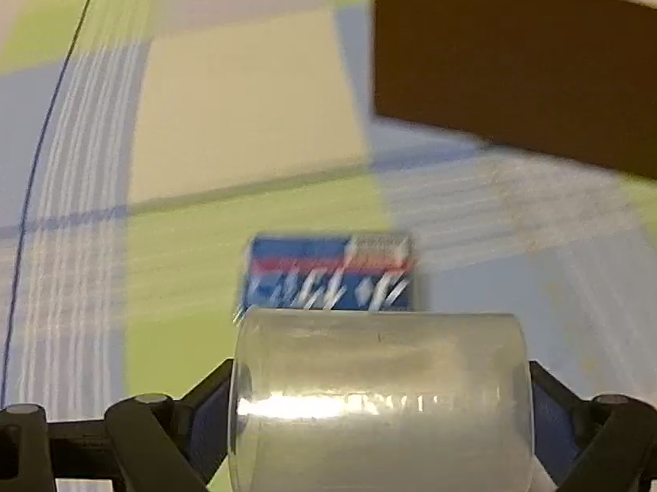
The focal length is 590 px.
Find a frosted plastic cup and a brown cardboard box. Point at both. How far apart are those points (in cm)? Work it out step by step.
Frosted plastic cup: at (351, 409), depth: about 12.4 cm
Brown cardboard box: at (602, 19), depth: about 26.6 cm
Difference in the image plane: about 18.4 cm
Depth difference = 26.6 - 12.4 = 14.2 cm
Distance = sqrt(difference in the image plane^2 + depth difference^2) = sqrt(18.4^2 + 14.2^2) = 23.2 cm
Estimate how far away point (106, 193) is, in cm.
32.6
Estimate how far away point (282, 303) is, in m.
0.25
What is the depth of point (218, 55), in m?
0.41
